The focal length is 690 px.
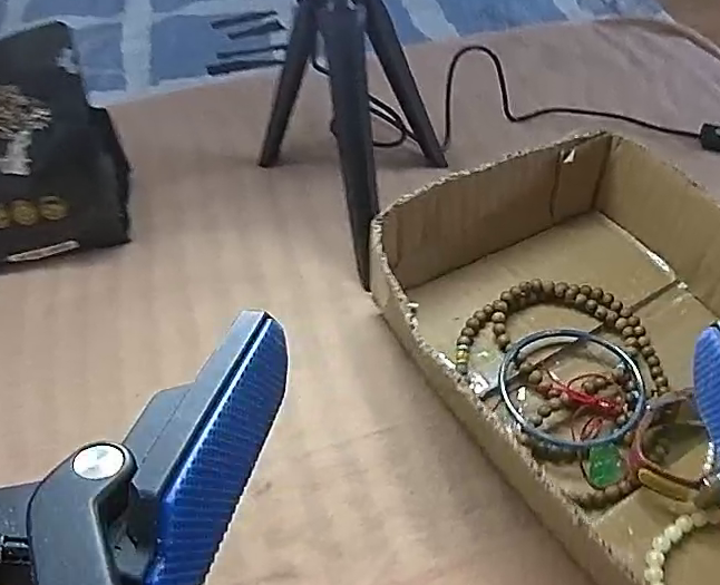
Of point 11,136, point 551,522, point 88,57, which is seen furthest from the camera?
point 88,57

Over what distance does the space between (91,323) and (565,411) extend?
0.258 meters

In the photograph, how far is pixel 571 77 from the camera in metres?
0.517

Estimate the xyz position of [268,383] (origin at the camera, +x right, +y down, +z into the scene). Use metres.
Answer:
(-0.015, 0.015, 0.113)

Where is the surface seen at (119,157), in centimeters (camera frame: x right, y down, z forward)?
(-15.8, -8.0, 42.2)

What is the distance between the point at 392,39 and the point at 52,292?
25.2 centimetres

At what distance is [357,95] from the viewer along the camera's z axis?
34.4 cm

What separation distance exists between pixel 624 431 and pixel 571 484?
0.112 feet

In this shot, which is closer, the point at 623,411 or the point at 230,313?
the point at 623,411

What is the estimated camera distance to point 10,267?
1.309 feet

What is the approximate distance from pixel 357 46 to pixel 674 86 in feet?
1.046

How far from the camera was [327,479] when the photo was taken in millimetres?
309

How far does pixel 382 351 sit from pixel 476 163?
0.547ft

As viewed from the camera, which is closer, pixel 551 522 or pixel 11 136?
pixel 551 522

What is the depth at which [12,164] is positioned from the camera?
35.5 cm

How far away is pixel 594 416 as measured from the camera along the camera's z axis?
1.025 ft

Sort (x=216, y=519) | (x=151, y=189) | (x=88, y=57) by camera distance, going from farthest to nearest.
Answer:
(x=88, y=57)
(x=151, y=189)
(x=216, y=519)

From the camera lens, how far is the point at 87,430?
327 millimetres

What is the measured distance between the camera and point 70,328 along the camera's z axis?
36.9cm

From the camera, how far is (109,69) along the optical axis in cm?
56.7

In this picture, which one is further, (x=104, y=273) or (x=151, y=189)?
(x=151, y=189)

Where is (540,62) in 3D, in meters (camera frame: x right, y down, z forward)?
(0.148, -0.189, 0.531)

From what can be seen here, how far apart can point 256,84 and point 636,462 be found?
398 millimetres
